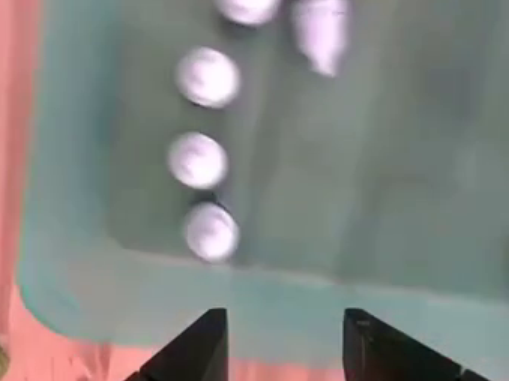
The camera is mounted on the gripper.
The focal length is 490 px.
Prompt: how wide the white cap at 207,72 is?
Response: Around 21 mm, I'd say.

Prompt: distance camera the white cap at 207,72
Response: About 149 mm from the camera.

